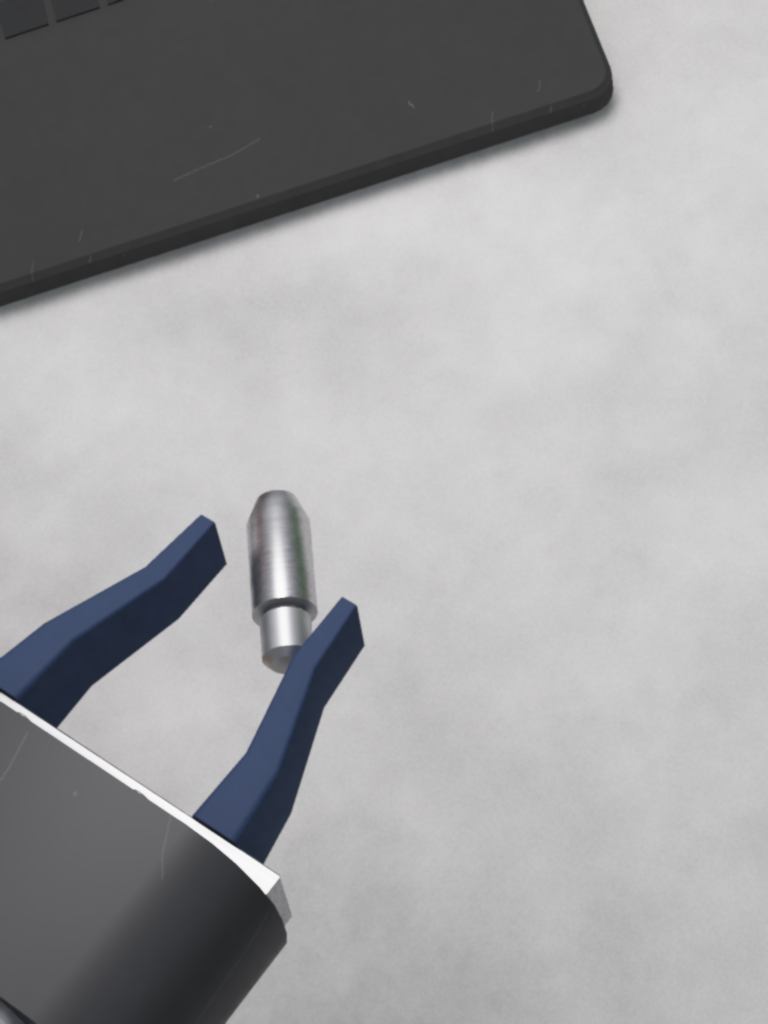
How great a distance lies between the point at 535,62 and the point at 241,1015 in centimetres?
32.2

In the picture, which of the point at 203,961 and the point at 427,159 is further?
the point at 427,159

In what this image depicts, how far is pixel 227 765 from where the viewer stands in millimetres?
595

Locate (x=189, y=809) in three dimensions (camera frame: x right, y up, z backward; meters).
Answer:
(-0.058, -0.088, -0.592)

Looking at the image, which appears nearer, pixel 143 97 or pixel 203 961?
pixel 203 961

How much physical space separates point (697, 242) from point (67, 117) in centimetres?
21.9

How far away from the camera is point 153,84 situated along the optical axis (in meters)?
0.685

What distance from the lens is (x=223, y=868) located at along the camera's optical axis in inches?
16.39

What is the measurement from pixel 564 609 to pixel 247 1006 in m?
0.148

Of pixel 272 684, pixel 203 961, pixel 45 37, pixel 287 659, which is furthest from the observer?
pixel 45 37

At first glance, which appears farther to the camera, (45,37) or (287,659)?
(45,37)

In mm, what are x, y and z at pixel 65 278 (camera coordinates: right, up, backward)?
(-106, 78, -666)

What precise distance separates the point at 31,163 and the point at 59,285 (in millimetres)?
46

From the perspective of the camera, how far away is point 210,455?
63.8cm

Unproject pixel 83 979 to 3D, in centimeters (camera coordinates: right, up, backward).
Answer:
(-6.1, -9.4, -40.2)

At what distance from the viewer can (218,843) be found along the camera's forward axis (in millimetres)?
432

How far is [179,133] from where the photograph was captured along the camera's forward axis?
26.58 inches

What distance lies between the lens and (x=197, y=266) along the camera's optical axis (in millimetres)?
667

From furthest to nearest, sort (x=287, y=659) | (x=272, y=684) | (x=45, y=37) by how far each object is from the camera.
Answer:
1. (x=45, y=37)
2. (x=272, y=684)
3. (x=287, y=659)

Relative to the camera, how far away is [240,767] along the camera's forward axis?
44.1cm

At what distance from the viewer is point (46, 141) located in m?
0.682

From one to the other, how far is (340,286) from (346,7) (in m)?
0.104

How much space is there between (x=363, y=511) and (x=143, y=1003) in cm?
24.3
